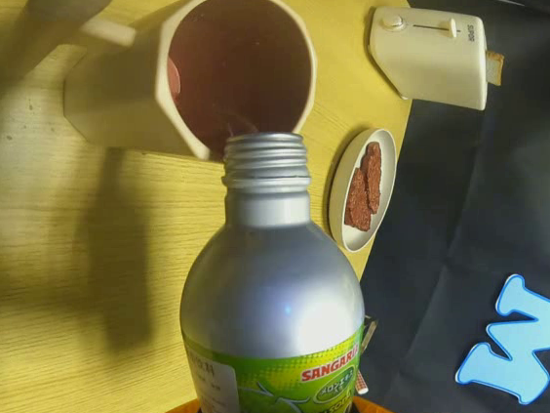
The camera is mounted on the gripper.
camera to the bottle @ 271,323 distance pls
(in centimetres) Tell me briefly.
From the viewpoint of this photo, the bottle @ 271,323 is 7.7 cm away.
